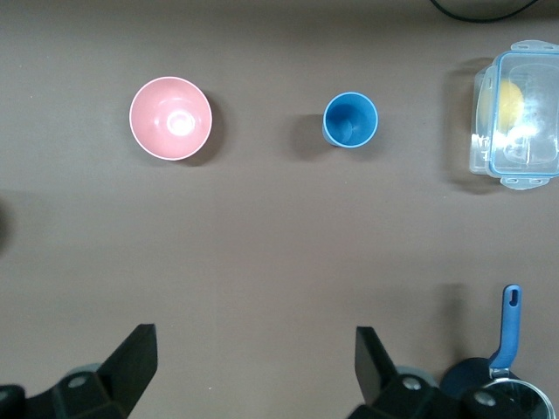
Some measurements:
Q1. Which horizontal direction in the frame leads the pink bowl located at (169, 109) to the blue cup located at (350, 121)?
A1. right

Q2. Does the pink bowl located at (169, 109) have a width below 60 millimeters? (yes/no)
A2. no

